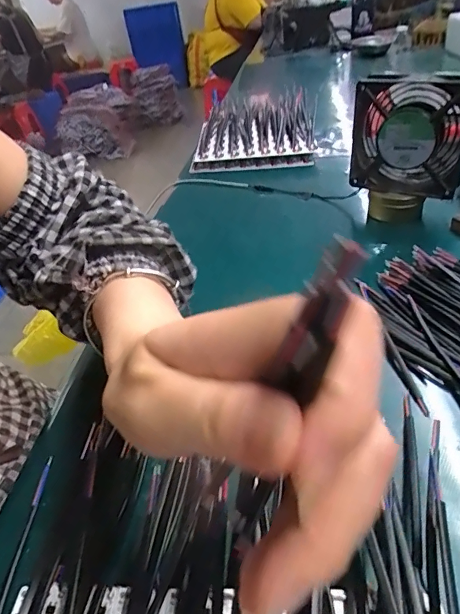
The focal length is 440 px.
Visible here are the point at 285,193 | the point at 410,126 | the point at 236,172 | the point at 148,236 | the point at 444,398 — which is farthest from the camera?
the point at 236,172

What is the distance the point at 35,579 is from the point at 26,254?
7.55 inches

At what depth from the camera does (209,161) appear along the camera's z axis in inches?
28.57

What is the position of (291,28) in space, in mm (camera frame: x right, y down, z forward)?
(247, -1116, 1761)

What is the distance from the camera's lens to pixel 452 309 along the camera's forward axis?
0.373 meters

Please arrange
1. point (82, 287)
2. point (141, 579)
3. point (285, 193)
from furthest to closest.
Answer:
1. point (285, 193)
2. point (82, 287)
3. point (141, 579)

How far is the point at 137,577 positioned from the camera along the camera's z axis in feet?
0.735

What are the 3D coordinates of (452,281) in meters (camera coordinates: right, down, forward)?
(0.198, -0.022, 0.391)

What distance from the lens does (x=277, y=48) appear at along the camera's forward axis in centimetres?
182.0

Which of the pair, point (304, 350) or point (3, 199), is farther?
point (3, 199)

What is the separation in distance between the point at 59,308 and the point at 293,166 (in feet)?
1.796

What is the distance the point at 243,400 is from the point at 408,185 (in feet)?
1.588

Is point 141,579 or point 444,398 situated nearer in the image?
point 141,579

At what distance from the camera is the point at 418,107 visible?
46.5 centimetres

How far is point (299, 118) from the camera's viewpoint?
82.0 centimetres

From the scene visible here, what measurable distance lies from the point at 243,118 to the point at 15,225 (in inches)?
27.57

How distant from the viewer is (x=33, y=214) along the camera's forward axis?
285mm

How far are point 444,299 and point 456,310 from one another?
1.5 centimetres

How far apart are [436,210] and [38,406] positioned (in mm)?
464

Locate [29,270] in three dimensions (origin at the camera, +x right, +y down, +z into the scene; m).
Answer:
(-0.134, -0.024, 0.293)

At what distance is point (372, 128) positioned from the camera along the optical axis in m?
0.547

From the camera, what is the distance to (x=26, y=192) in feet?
0.913

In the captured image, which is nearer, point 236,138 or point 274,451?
point 274,451
